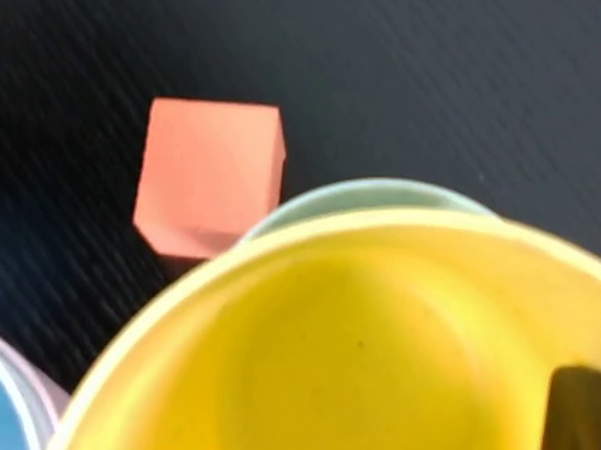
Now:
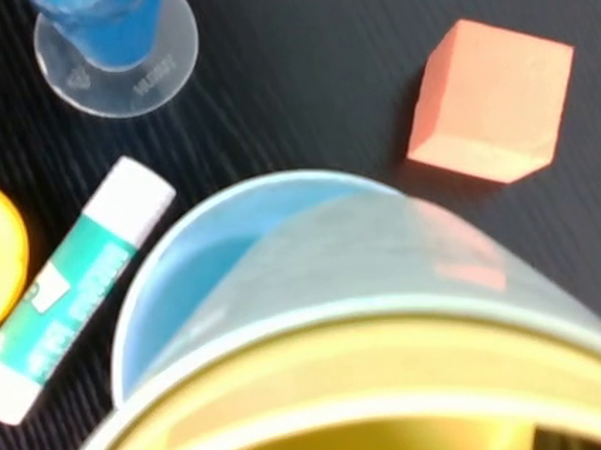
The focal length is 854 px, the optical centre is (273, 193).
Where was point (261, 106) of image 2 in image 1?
[3, 225]
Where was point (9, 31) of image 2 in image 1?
out of view
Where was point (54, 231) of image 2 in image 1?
out of view
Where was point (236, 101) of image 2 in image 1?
out of view
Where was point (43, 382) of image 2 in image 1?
out of view
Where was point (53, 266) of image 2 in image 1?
out of view
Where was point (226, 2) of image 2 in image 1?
out of view
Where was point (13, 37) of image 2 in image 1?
out of view
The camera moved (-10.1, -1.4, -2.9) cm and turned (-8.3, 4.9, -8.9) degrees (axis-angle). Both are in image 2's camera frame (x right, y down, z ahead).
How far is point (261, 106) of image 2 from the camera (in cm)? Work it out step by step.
Match in image 1: (3, 225)
Lens distortion: small
Corrected for the turn = (3, 225) rotated by (8.3, -4.9, 8.9) degrees = (-74, 50)
Disparity in x = -74 - 261 = -335 px
Pixels from centre = -74 - 273 = -347 px
Depth = (focal length * move right - pixels from centre * move ahead) / disparity = (854 * (-10.1) - (-347) * (-2.9)) / (-335) = (-8625.4 - 1006.3) / (-335) = -9631.7 / (-335) = 28.8 cm
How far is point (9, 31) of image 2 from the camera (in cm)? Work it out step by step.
Match in image 1: out of view, so can't triangulate
Depth: about 28.5 cm
